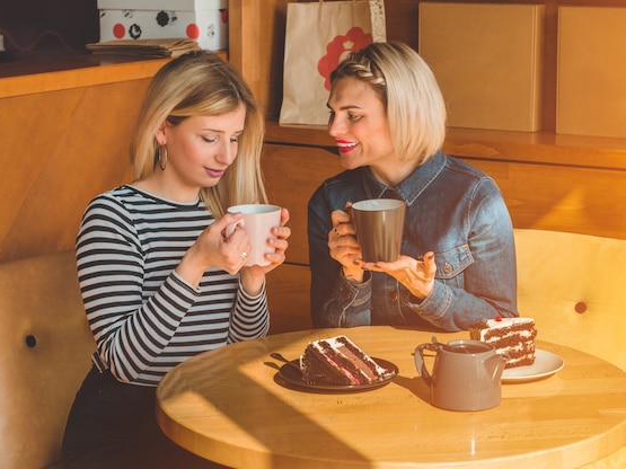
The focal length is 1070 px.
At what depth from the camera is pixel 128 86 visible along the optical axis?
276 centimetres

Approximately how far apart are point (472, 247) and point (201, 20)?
132 cm

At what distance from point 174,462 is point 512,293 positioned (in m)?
0.73

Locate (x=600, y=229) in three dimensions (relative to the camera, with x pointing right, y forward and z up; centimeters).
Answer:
(75, 278, 1)

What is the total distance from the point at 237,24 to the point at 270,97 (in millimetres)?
278

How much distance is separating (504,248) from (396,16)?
137 centimetres

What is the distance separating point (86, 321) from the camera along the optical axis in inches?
80.9

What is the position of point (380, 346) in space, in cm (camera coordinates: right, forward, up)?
(12, 185, -19)

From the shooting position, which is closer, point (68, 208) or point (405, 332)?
point (405, 332)

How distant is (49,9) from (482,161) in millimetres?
1715

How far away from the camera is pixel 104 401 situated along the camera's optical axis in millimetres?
1927

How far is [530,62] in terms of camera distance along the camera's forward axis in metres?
2.93

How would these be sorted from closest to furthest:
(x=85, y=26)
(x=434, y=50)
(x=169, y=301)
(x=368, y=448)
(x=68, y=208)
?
1. (x=368, y=448)
2. (x=169, y=301)
3. (x=68, y=208)
4. (x=434, y=50)
5. (x=85, y=26)

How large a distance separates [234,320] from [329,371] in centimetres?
47

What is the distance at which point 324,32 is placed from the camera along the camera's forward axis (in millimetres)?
3135

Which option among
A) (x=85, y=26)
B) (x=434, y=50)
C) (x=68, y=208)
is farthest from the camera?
(x=85, y=26)

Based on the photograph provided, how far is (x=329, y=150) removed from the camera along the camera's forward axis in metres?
3.07

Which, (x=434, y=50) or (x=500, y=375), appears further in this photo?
(x=434, y=50)

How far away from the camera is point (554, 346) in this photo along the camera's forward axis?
1855 mm

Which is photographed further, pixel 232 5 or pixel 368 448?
pixel 232 5

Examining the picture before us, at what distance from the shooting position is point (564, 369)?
173cm

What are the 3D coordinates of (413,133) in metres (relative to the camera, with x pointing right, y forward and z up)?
(0.20, 2.16, 0.20)

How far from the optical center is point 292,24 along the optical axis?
316 cm
